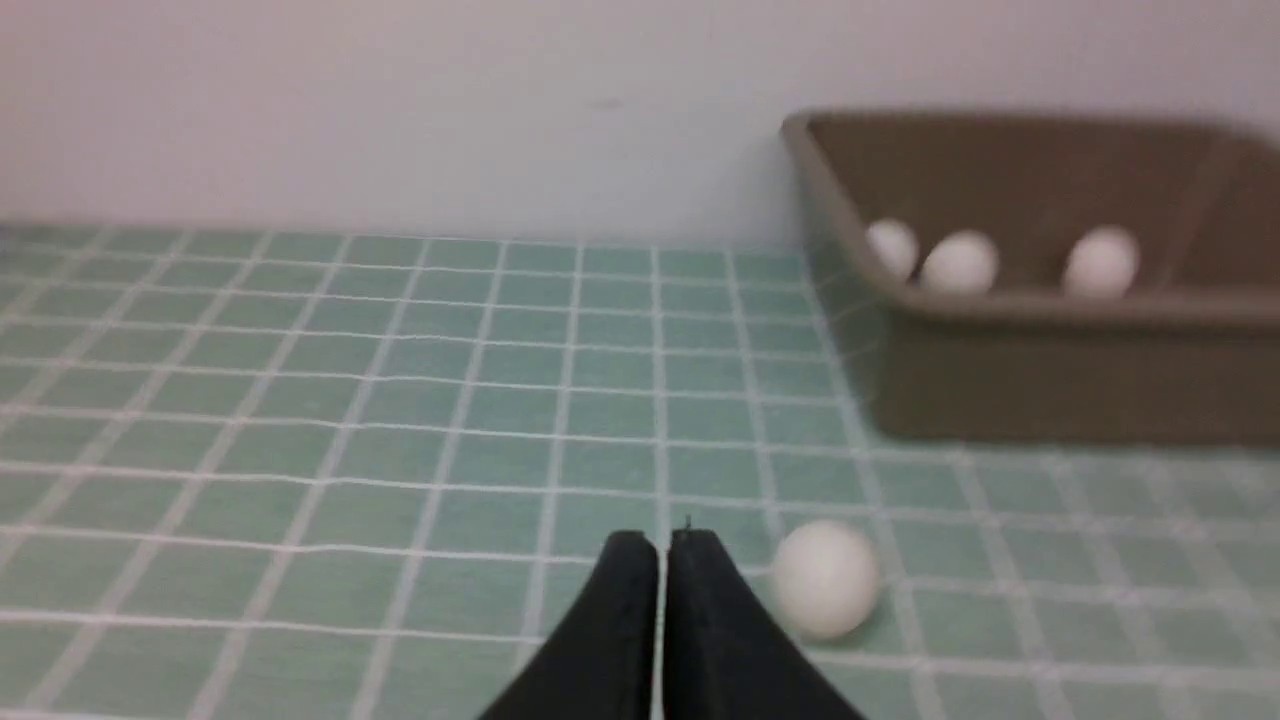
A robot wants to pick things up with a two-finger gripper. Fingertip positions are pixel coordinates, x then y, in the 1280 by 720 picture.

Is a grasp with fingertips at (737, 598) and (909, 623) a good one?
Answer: No

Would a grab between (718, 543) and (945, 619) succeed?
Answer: Yes

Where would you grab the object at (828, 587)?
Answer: [[743, 568], [909, 596]]

